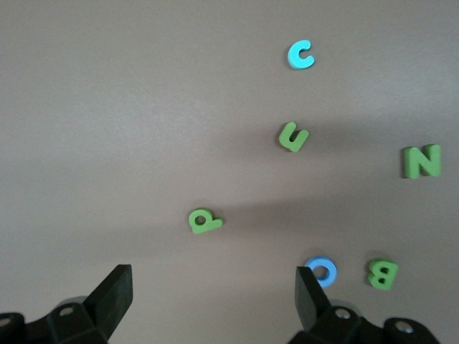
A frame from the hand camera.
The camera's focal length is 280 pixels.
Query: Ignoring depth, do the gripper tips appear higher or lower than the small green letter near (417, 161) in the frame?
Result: Lower.
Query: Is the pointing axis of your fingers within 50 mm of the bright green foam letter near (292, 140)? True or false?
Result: False.
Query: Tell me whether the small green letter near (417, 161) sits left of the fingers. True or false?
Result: False.
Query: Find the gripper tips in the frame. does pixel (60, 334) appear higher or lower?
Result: Lower.
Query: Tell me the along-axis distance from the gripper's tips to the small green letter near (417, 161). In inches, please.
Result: Around 4.5 in.
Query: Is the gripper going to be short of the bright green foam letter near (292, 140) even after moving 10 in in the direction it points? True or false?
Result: False.
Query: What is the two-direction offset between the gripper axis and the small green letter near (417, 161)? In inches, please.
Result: 7.6 in right / 2.6 in up.
